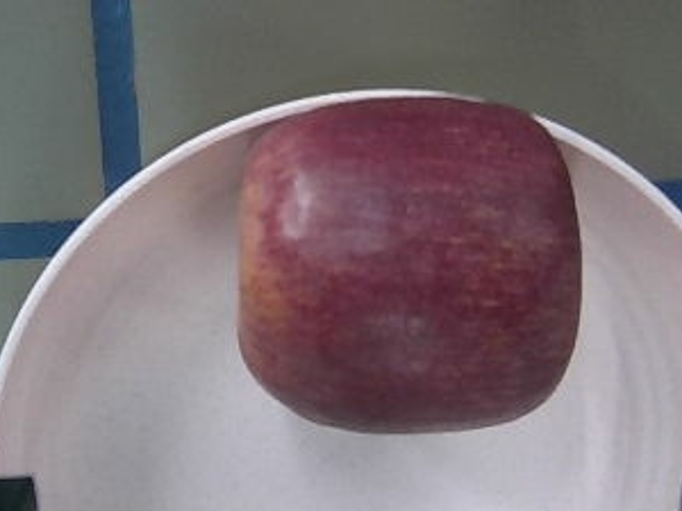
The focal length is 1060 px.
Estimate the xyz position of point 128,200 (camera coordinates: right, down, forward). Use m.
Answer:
(-0.049, -0.013, 0.245)

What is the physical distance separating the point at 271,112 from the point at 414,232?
55 millimetres

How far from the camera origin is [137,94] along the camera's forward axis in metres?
0.27

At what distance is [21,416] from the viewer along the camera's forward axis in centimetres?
25.9

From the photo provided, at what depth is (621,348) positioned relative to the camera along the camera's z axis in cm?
28.3

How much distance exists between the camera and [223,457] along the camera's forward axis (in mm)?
283

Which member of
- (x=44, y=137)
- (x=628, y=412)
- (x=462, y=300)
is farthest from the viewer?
(x=628, y=412)

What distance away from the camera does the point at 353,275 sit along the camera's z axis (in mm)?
206

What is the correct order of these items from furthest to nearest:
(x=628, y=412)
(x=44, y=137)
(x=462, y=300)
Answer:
(x=628, y=412), (x=44, y=137), (x=462, y=300)

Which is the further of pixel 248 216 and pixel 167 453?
pixel 167 453

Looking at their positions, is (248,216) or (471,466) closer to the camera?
(248,216)

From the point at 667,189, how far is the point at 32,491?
19.9cm

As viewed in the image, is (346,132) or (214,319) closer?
(346,132)

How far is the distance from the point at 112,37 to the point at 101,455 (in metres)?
0.11

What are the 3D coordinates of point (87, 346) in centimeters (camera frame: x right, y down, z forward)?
(-6.3, 2.3, 26.3)

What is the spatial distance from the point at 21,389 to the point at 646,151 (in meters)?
0.17

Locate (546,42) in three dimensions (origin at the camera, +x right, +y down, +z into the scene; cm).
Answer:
(5.2, -5.5, 27.5)

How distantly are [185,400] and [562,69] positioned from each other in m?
0.13

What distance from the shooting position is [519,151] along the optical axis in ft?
0.70

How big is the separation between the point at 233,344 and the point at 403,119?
87 mm

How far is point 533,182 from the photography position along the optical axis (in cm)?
21.1

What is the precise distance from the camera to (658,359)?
0.28 m

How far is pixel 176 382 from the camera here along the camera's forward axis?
27.6cm
